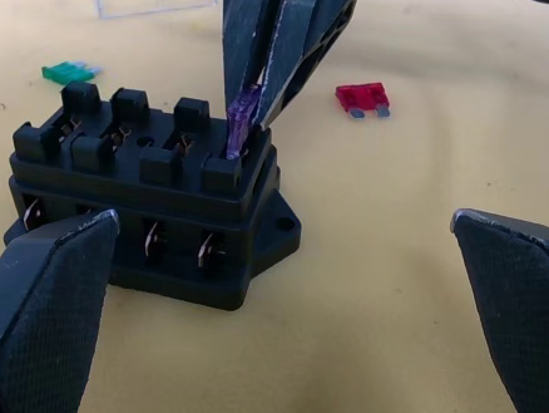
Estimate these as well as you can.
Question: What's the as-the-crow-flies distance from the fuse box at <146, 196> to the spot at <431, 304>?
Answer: The 3D distance between the fuse box at <146, 196> and the spot at <431, 304> comes to 8.1cm.

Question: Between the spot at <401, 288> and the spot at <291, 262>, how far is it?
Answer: The actual distance between the spot at <291, 262> and the spot at <401, 288> is close to 3.1cm.

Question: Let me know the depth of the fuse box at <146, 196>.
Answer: The depth at the fuse box at <146, 196> is 12.5cm.

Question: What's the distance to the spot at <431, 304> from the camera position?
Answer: The spot at <431, 304> sits 13.4cm from the camera.

